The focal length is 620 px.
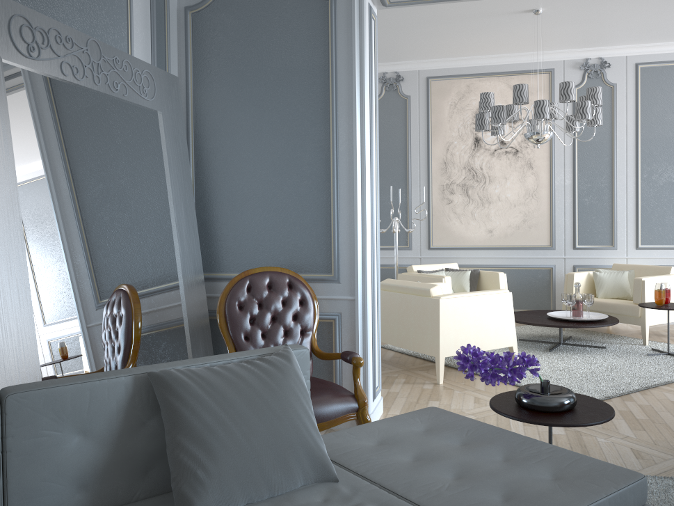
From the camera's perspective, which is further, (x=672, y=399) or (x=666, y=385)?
(x=666, y=385)

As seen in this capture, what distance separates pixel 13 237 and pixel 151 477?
2.98ft

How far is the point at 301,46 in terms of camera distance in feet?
10.1

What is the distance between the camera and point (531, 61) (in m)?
6.24

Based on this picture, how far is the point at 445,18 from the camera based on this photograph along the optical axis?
5.12 meters

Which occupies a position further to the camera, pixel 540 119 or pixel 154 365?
pixel 540 119

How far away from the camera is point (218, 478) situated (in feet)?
4.68

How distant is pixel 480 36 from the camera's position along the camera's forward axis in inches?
222

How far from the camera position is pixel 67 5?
2386mm

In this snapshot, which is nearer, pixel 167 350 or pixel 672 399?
pixel 167 350

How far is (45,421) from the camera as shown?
1399 mm

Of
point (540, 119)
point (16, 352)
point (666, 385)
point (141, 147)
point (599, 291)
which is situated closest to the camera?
point (16, 352)

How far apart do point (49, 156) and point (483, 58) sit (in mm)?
5148

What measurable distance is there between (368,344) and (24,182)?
1726mm

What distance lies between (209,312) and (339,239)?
80 cm

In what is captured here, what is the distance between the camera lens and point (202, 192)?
325 cm

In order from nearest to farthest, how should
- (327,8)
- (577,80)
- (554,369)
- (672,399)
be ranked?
(327,8) → (672,399) → (554,369) → (577,80)

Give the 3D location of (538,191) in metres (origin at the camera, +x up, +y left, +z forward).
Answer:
(0.64, -2.07, 6.30)

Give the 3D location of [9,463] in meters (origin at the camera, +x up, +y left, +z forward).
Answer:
(-0.46, 0.71, 1.36)

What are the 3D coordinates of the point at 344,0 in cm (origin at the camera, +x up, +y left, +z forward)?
(125, -4, 302)

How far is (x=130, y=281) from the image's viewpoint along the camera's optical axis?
8.39ft

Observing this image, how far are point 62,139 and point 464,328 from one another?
2748mm

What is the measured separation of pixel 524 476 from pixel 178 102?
2.38m
